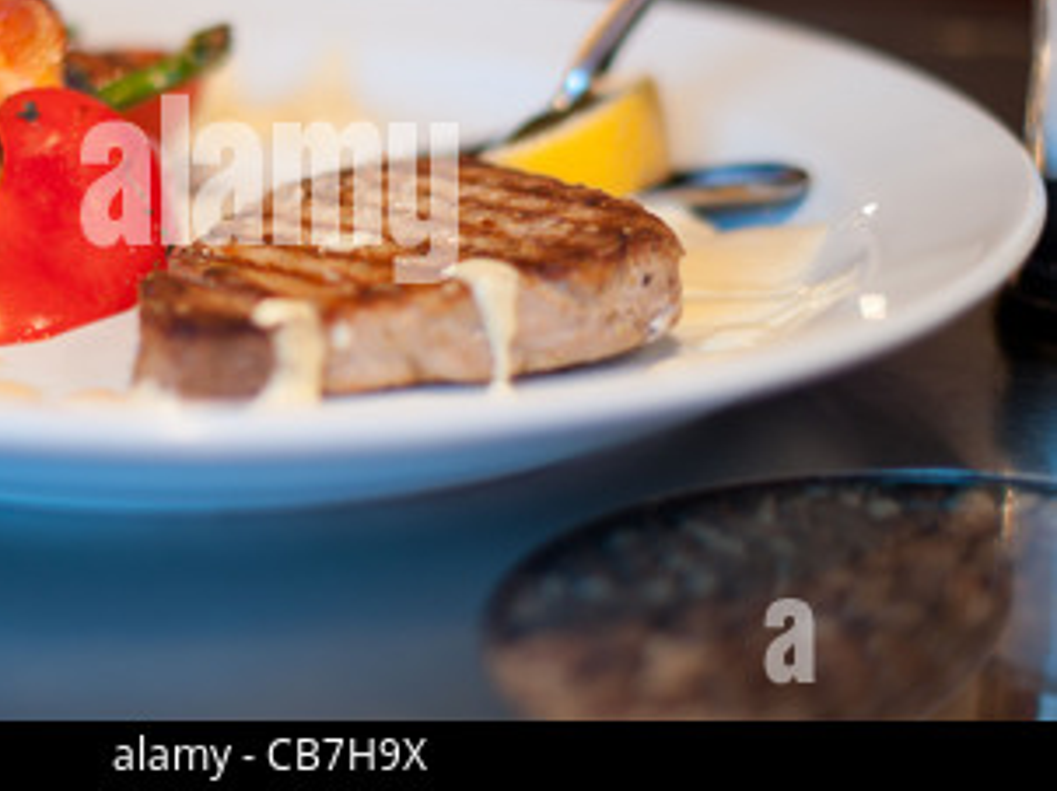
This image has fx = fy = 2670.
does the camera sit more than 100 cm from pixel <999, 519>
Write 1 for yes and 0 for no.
0

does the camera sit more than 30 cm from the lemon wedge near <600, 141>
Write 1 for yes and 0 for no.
1

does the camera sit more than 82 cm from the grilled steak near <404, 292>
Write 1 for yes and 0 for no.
0

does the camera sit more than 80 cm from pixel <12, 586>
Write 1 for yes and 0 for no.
0

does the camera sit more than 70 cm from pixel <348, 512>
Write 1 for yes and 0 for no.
0

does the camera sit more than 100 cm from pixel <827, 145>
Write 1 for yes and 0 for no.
0

